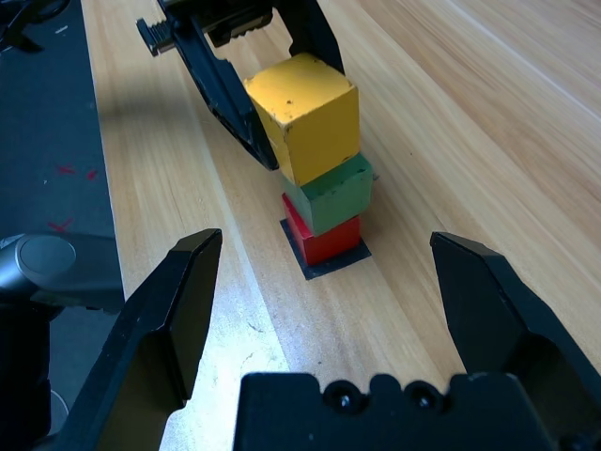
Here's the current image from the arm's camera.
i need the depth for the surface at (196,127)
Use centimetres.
approx. 34.7cm
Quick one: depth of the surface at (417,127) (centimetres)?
approx. 31.8cm
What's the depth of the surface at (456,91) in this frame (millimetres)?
approx. 336mm
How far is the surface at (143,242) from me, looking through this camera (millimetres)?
approx. 284mm
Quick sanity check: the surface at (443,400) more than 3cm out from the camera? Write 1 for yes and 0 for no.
1
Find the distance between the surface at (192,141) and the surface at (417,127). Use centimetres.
approx. 19.9cm
